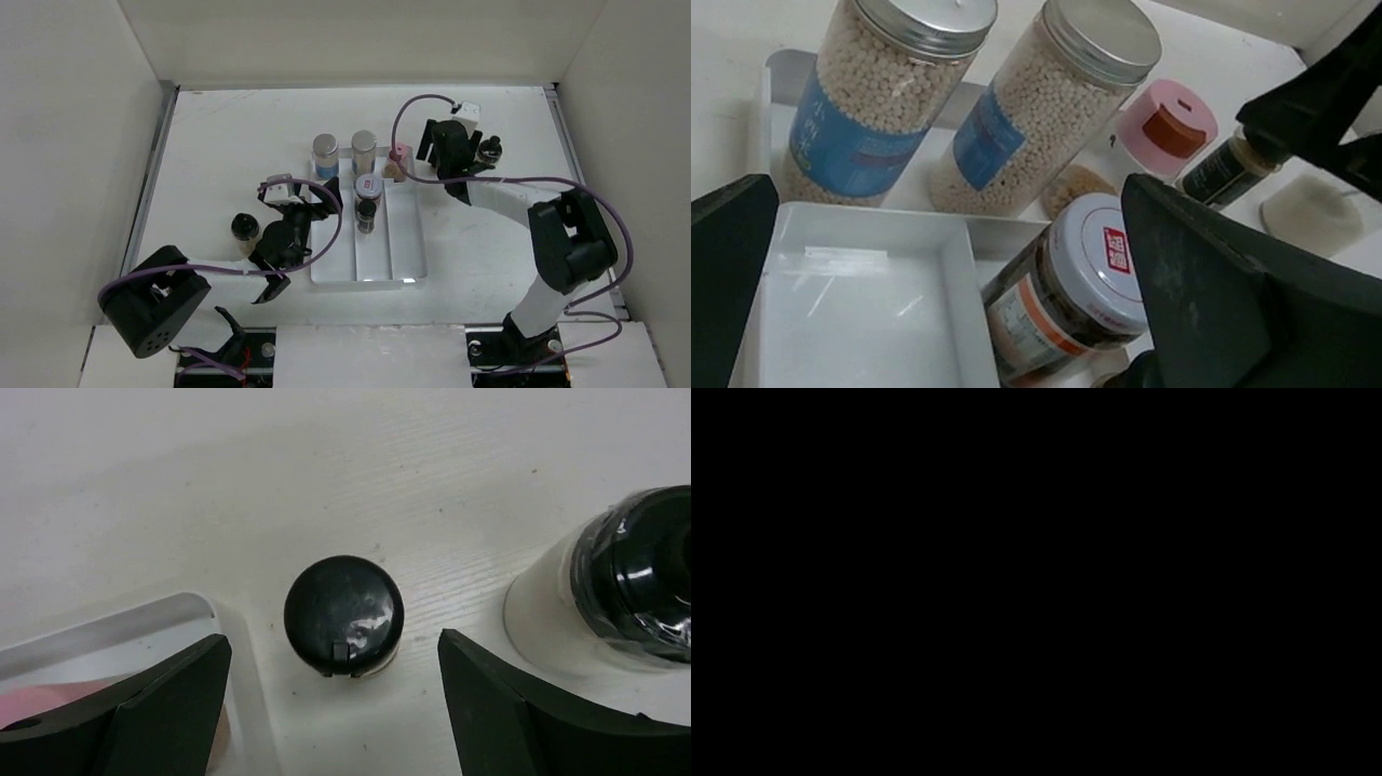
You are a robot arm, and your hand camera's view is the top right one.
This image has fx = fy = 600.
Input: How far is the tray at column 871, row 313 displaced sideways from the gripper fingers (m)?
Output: 0.041 metres left
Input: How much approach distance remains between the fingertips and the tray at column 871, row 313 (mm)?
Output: 30 millimetres
